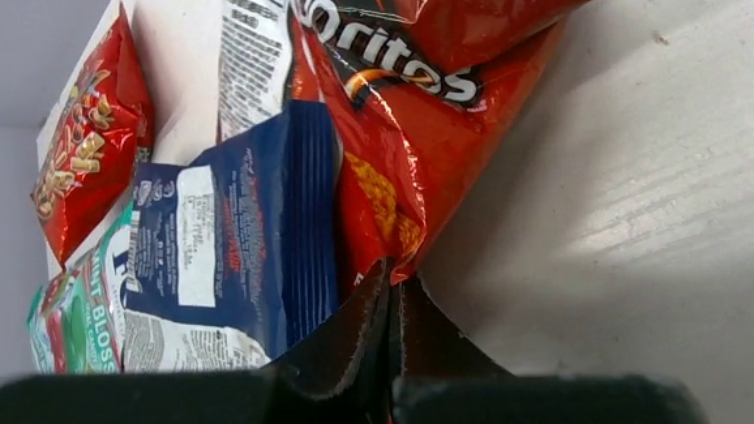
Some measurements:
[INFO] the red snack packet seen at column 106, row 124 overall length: 13.9 centimeters
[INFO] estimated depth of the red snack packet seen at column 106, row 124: 29.8 centimeters
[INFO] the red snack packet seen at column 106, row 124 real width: 6.0 centimeters
